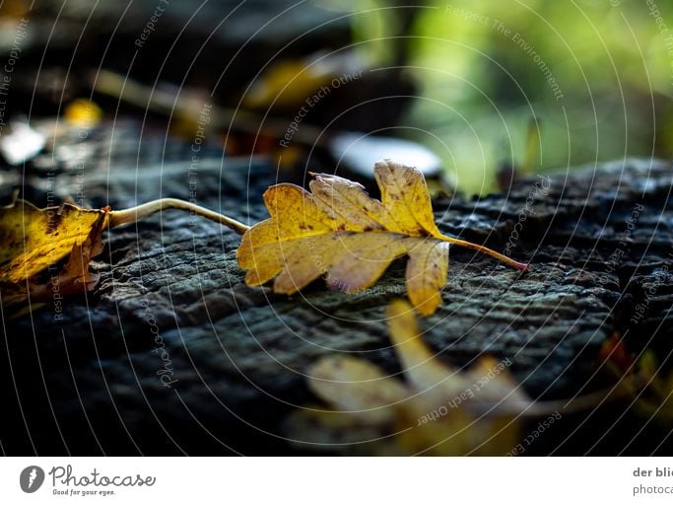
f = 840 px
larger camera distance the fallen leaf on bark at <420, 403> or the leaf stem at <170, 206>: the leaf stem
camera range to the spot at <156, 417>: 148 millimetres
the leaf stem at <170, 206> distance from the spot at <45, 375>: 55 millimetres
